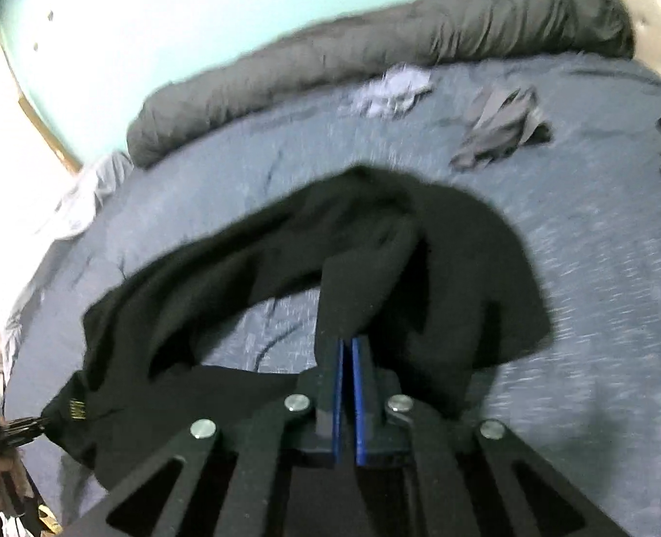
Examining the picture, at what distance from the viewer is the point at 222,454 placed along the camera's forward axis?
62mm

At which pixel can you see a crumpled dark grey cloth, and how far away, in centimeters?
(501,128), 32.7 centimeters

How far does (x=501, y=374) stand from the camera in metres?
0.197

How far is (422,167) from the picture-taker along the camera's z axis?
0.387 m

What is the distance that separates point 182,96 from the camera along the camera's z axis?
82.3 cm

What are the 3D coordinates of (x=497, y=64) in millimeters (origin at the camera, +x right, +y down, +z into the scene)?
(406, -512, 529)

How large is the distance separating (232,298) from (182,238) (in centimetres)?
26.4

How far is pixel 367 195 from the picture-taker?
32.1cm

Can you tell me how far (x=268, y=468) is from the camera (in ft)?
0.174

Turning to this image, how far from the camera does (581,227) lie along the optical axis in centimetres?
23.0

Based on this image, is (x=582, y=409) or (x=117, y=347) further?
(x=117, y=347)

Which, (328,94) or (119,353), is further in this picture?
(328,94)

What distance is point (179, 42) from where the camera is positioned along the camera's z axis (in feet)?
2.815

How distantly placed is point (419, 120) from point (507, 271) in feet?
1.266

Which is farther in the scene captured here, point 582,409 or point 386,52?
point 386,52

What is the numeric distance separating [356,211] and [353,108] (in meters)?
0.396

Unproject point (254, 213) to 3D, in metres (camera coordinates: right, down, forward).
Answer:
(-0.097, -0.069, 0.368)

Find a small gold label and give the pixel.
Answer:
(76,408)

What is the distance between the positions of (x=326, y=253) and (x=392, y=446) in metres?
0.254
